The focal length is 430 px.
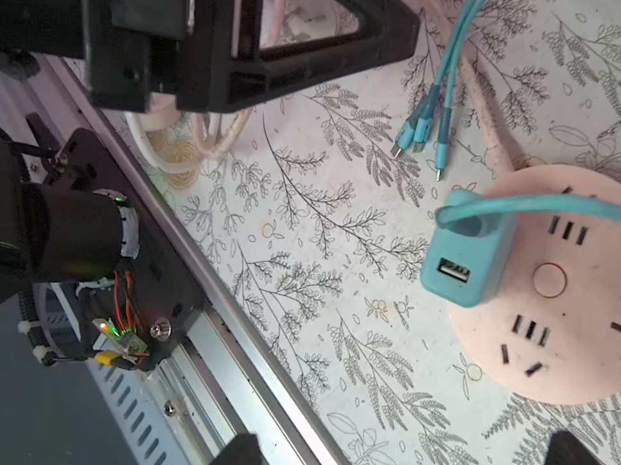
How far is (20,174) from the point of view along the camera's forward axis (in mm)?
301

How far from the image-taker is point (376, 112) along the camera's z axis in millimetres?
266

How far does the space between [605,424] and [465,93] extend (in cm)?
17.7

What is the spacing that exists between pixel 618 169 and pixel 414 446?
0.578 feet

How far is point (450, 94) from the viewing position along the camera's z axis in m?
0.237

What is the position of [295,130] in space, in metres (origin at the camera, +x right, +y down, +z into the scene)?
(-0.008, -0.065, 0.300)

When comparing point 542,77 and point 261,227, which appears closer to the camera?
point 542,77

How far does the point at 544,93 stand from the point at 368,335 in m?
0.163

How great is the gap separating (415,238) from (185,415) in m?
0.201

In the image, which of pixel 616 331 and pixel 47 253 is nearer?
pixel 616 331

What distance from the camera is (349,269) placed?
10.58 inches

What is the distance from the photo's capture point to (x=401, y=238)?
0.250 m

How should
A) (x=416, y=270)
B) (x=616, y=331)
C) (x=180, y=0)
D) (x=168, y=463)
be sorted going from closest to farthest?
(x=180, y=0), (x=616, y=331), (x=416, y=270), (x=168, y=463)

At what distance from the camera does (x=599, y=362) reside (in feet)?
0.540

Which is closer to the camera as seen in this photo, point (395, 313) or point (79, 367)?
point (395, 313)

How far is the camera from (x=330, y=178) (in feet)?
0.923

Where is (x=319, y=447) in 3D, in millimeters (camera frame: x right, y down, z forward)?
(8, 121, 271)

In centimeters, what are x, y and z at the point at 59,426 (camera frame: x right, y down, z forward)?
(-19.0, 14.3, 39.7)

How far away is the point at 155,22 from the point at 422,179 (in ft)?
0.549

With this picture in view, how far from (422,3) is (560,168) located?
13.7 centimetres

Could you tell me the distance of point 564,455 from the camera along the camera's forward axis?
0.255 feet

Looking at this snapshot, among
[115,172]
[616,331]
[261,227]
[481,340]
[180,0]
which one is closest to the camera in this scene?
[180,0]

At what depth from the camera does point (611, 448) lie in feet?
0.599
